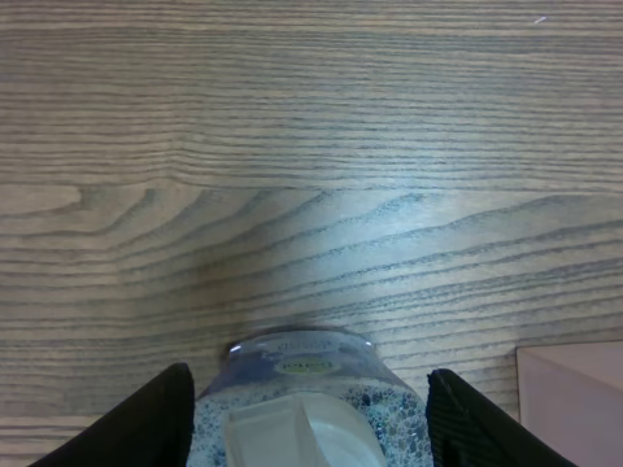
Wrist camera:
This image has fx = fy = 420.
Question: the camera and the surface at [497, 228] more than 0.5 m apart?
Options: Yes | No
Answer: No

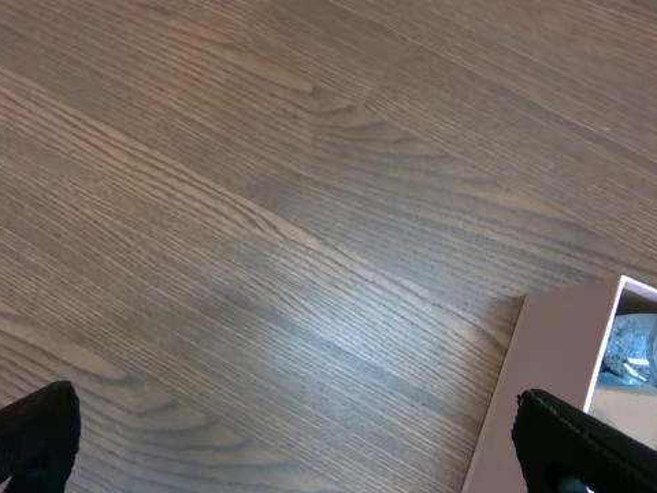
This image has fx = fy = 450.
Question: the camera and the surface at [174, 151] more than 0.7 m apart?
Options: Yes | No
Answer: No

